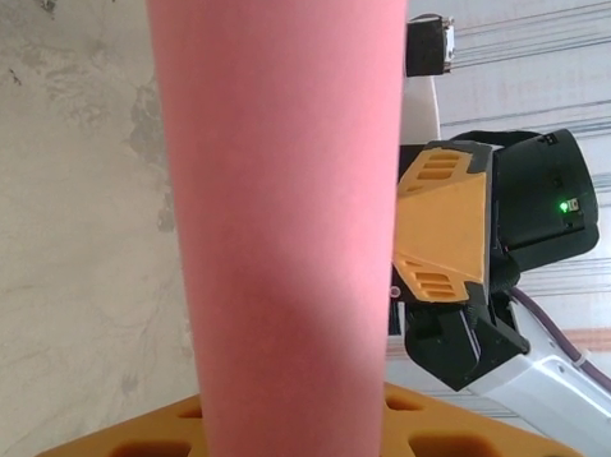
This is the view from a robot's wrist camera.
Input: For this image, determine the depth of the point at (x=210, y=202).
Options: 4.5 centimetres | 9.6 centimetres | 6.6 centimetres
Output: 4.5 centimetres
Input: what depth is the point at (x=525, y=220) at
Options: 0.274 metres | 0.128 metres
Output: 0.274 metres
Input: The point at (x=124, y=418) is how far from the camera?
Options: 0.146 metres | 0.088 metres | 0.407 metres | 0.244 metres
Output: 0.407 metres
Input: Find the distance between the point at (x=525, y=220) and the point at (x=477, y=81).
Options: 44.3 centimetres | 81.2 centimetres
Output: 44.3 centimetres
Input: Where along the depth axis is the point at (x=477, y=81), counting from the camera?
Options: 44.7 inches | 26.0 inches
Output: 26.0 inches
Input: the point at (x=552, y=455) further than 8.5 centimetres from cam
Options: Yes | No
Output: No
